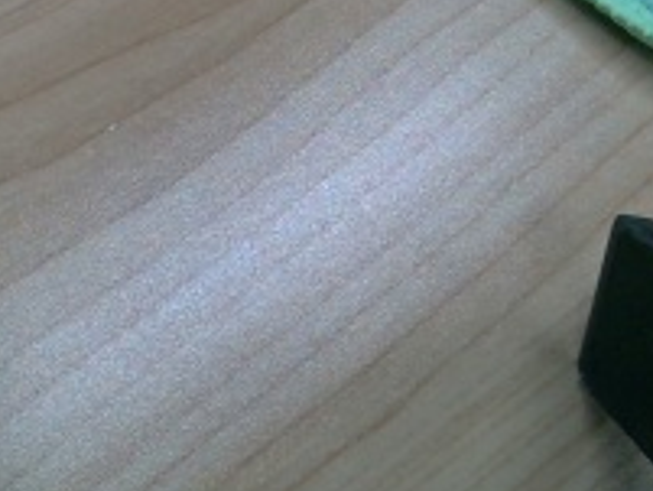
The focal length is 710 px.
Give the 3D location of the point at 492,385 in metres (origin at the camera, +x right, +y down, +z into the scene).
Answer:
(0.022, 0.019, 0.103)

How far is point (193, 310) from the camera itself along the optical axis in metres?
0.099

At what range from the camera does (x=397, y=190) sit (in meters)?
0.112

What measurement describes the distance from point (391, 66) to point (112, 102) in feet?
0.153

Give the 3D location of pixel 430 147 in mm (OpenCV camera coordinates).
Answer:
(16, -15, 116)

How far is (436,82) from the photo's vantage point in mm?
122

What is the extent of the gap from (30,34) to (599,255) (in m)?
0.096

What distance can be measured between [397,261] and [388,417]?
2.3cm

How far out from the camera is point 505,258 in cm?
11.1

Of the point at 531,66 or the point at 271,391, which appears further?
the point at 531,66

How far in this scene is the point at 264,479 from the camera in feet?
0.302

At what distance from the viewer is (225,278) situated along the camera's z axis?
102 mm

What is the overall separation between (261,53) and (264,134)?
0.052ft

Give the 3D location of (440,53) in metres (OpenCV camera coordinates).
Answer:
(0.018, -0.032, 0.124)

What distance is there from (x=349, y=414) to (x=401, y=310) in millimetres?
17

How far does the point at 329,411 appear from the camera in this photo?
3.83 inches

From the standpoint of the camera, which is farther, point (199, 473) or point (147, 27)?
point (147, 27)

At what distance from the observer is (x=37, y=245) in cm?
9.8

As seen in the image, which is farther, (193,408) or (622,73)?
(622,73)

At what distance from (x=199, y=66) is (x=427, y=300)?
0.052 meters

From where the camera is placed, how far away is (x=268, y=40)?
4.69 inches
